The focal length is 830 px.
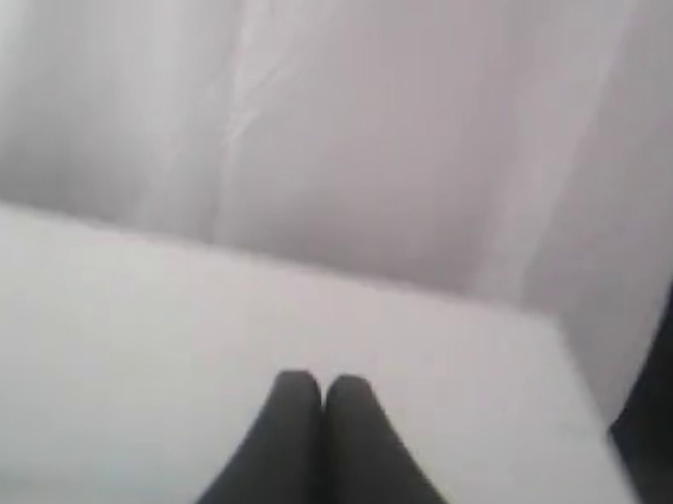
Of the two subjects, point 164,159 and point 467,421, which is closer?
point 467,421

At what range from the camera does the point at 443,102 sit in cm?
71.0

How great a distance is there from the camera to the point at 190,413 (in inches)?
20.06

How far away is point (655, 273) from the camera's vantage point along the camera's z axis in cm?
79.0

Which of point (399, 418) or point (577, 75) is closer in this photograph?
point (399, 418)

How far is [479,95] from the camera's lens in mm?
707

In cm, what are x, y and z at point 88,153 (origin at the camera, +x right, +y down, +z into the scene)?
(-22.2, -8.9, 74.0)

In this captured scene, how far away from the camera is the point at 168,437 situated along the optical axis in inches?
19.28

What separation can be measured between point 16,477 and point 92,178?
36.2 centimetres

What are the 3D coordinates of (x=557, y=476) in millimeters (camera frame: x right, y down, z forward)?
(134, 136, 522)

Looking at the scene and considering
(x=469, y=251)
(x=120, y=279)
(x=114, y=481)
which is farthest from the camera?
(x=469, y=251)

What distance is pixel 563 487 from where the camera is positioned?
20.25 inches

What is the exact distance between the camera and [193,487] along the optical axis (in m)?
0.461

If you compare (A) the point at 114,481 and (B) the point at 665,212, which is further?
(B) the point at 665,212

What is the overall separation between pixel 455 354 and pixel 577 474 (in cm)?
12.3

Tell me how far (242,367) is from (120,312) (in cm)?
10.0

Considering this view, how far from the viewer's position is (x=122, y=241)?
0.665 metres

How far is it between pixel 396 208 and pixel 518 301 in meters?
0.152

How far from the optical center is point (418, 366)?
59.2 cm

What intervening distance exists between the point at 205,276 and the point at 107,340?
0.109 meters

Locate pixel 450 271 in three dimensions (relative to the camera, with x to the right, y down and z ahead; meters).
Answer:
(0.107, 0.018, 0.786)

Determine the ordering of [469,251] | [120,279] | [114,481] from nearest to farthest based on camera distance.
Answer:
1. [114,481]
2. [120,279]
3. [469,251]

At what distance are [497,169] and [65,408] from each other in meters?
0.423
